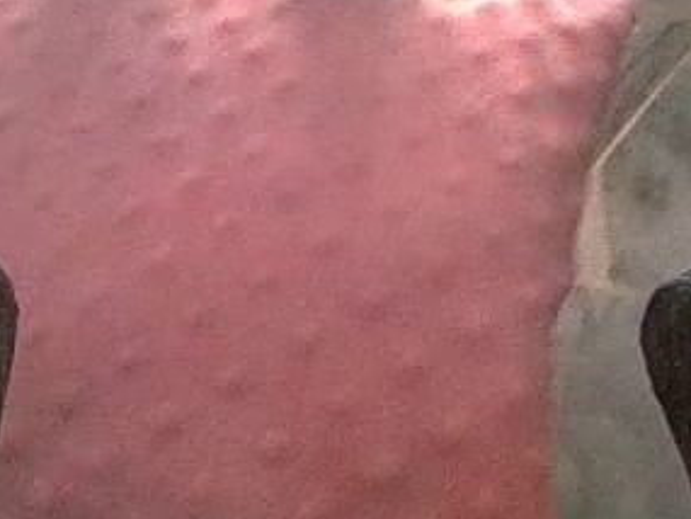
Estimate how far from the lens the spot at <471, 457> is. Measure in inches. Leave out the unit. 9.5
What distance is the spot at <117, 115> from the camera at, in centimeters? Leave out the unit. 28.9
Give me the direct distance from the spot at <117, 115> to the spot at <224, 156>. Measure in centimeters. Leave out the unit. 3.8
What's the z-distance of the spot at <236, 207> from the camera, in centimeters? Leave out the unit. 26.7
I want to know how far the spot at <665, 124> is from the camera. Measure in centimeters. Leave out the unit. 83.5
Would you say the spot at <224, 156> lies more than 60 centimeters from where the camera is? No
